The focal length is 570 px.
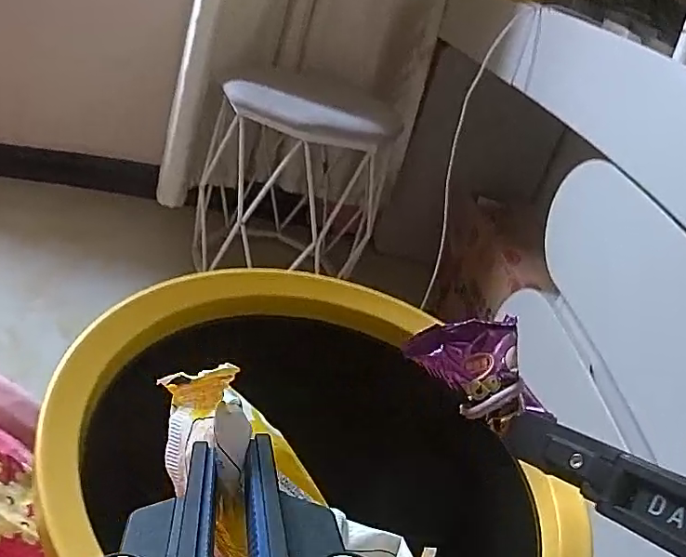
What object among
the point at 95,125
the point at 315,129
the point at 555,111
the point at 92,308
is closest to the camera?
the point at 555,111

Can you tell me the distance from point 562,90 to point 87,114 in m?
1.079

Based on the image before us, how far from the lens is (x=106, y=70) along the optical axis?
1.209 meters

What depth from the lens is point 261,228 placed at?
1.378m

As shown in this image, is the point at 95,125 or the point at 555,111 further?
the point at 95,125

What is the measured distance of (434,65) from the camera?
1231 mm

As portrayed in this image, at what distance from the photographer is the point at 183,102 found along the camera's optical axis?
1.038m

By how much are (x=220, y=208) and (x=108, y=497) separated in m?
1.067

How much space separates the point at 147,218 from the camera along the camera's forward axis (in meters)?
1.342

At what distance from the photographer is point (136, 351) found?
268 mm

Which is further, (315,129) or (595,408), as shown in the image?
(315,129)

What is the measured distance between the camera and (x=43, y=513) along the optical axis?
16.6cm

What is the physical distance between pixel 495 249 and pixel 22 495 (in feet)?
3.172

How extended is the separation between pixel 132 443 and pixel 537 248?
0.947 meters

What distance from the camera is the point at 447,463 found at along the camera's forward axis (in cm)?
34.0

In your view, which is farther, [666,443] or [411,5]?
[411,5]

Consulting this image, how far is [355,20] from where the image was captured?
3.786 feet

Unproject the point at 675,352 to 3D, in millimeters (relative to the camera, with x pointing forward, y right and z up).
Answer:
(479, 323, -62)

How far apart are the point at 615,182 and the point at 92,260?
101.8 cm

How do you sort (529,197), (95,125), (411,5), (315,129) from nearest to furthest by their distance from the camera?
(315,129) < (411,5) < (95,125) < (529,197)

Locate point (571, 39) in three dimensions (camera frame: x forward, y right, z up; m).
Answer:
(0.709, 0.332, 0.331)

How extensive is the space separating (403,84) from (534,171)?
41.6cm

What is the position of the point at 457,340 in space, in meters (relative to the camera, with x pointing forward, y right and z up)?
(0.236, 0.048, -0.025)
